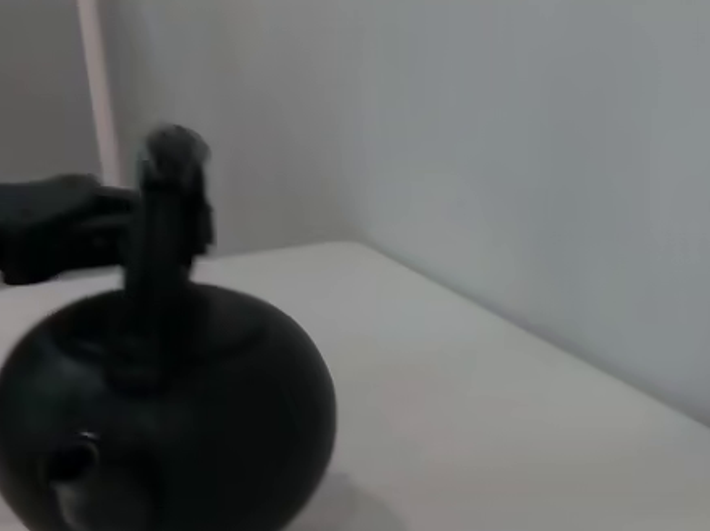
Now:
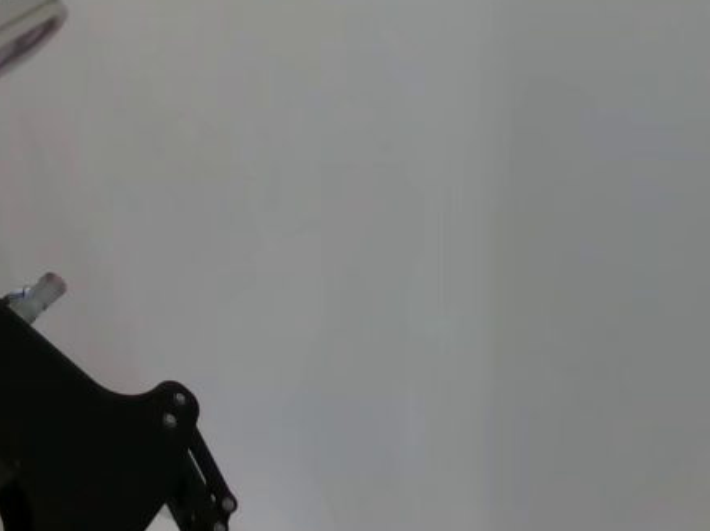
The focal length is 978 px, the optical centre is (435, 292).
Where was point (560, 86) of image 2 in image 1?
out of view
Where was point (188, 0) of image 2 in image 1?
out of view
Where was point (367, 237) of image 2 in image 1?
out of view
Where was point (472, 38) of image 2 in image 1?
out of view
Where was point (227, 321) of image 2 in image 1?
[451, 40]
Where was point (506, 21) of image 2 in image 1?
out of view
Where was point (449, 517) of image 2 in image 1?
[697, 266]
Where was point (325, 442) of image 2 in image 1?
[554, 179]
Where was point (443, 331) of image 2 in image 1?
out of view
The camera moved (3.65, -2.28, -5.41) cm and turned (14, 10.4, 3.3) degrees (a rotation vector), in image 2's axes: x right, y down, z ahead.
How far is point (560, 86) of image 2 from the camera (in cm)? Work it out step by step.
In image 1: out of view, so can't triangulate
Estimated depth ≈ 48.5 cm
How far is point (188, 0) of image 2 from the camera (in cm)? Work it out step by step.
In image 1: out of view, so can't triangulate
Estimated depth ≈ 69.1 cm
